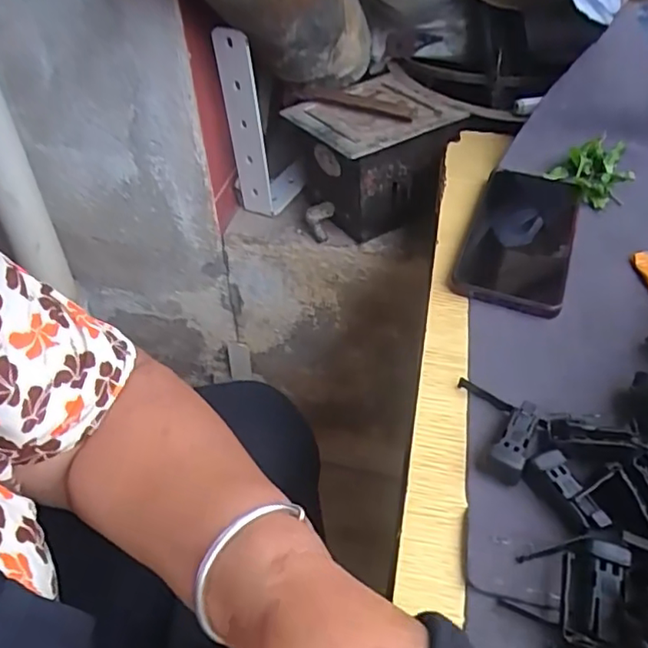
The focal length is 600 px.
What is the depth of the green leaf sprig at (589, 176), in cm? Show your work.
Endpoints: (558, 163), (622, 204)
Actual size: about 6.6 cm
Apparent size = sqrt((622 - 558)^2 + (204 - 163)^2) = 76 px
Depth = focal length * actual size / apparent size = 600 * 6.6 / 76 = 52.1 cm
